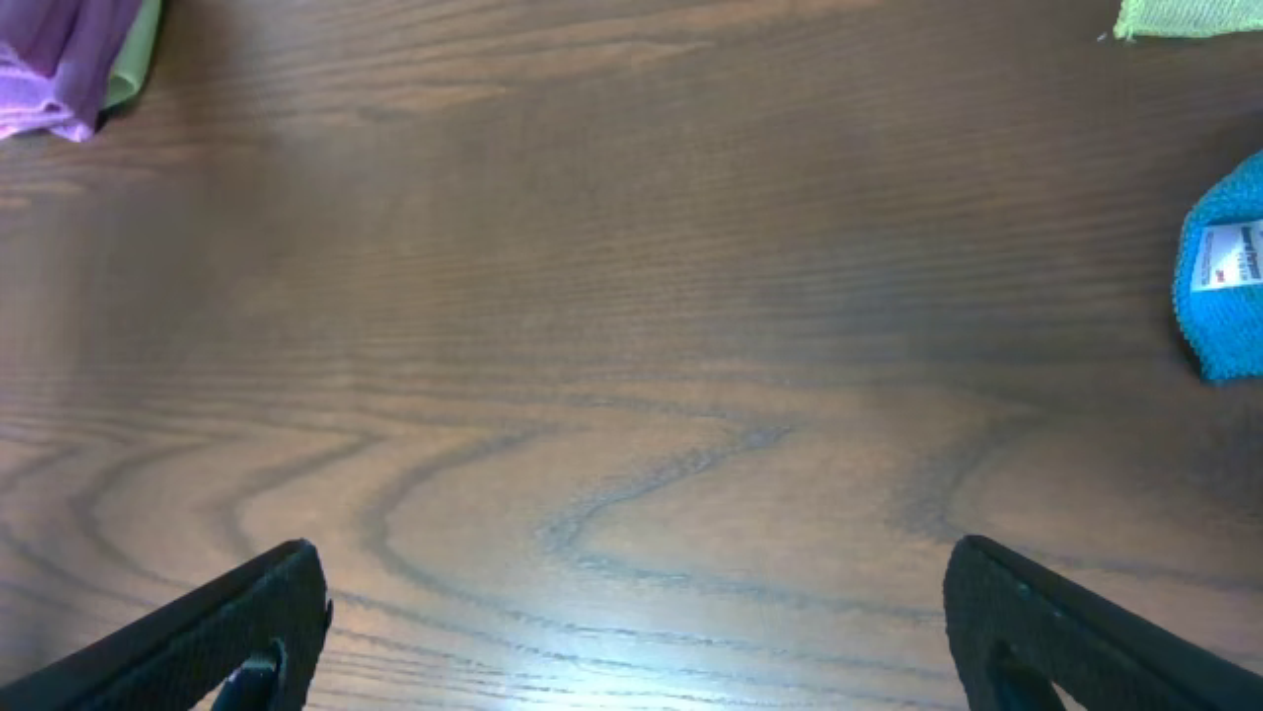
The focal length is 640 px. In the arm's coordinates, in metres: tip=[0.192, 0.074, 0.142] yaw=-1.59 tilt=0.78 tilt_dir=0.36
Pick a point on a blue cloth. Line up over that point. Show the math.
Blue cloth: pixel (1216, 315)
Where the gripper would land: (771, 559)
Error right in the image: about 0.146 m
Error up in the image: about 0.077 m
Image right, in the arm's axes = (cos(yaw), sin(yaw)) = (cos(-1.59), sin(-1.59)) = (-0.019, -1.000)
Image up, in the arm's axes = (-sin(yaw), cos(yaw)) = (1.000, -0.019)
Move = error right * image right + error up * image up = 0.146 * (-0.019, -1.000) + 0.077 * (1.000, -0.019) = (0.074, -0.147) m
Goal = tip + move = (0.192, 0.074) + (0.074, -0.147) = (0.266, -0.073) m
Distance to move = sqrt(0.074^2 + (-0.147)^2) = 0.165 m
Lined up already (within 0.02 m)? 0.165 >= 0.02, so no
